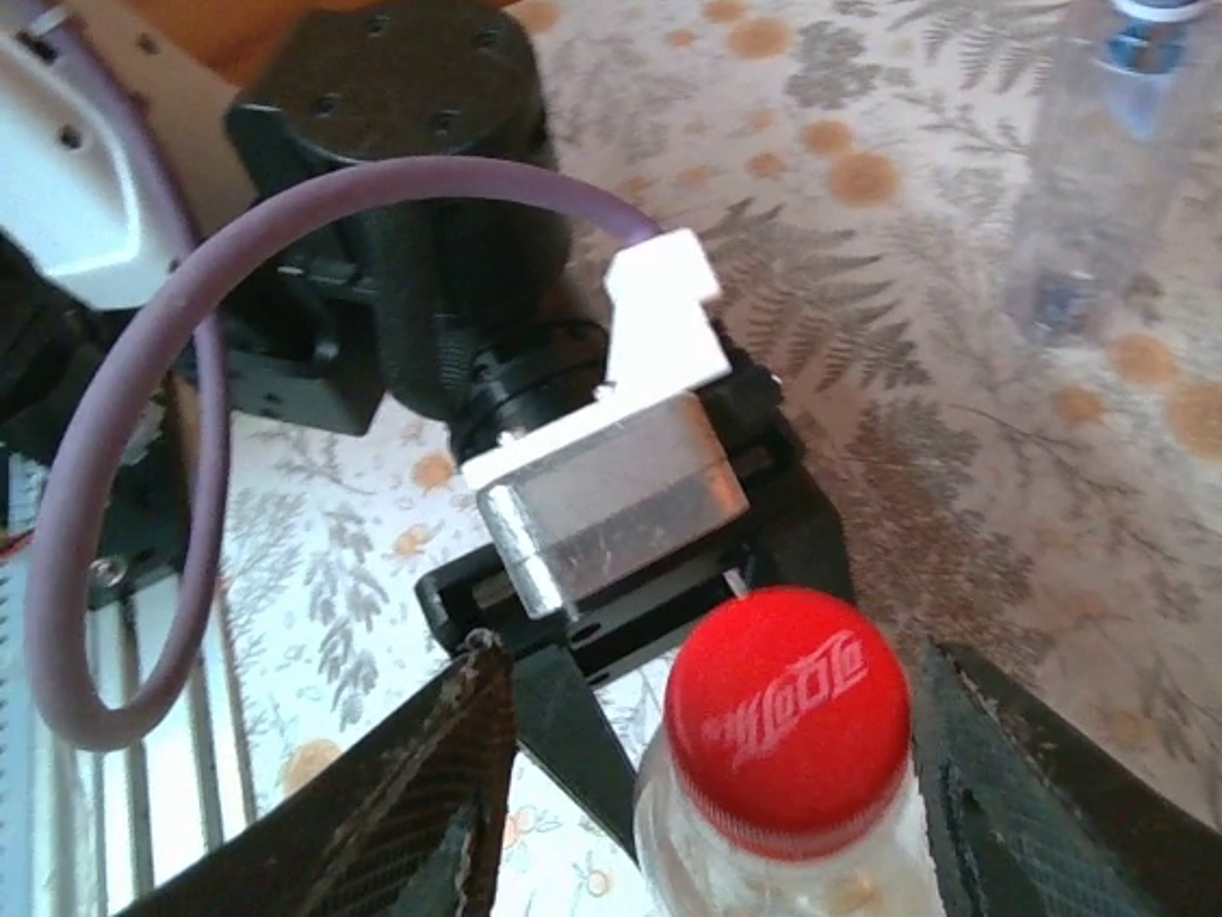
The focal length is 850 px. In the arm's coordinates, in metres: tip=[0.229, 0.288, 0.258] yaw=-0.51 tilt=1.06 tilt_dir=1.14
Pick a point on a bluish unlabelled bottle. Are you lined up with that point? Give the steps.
Bluish unlabelled bottle: pixel (1116, 137)
Spot straight below the gripper: (714, 687)
Offset right in the picture: about 0.130 m
Offset up in the picture: about 0.214 m
Picture right, in the arm's axes = (cos(yaw), sin(yaw)) = (cos(-0.51), sin(-0.51)) = (0.873, -0.488)
Picture up, in the arm's axes = (-sin(yaw), cos(yaw)) = (0.488, 0.873)
Move = offset right * picture right + offset up * picture up = 0.130 * (0.873, -0.488) + 0.214 * (0.488, 0.873) = (0.218, 0.123) m
Goal = tip + move = (0.229, 0.288) + (0.218, 0.123) = (0.447, 0.411) m
Length of the move = sqrt(0.218^2 + 0.123^2) = 0.250 m
Lined up (within 0.02 m)? 0.250 >= 0.02, so no
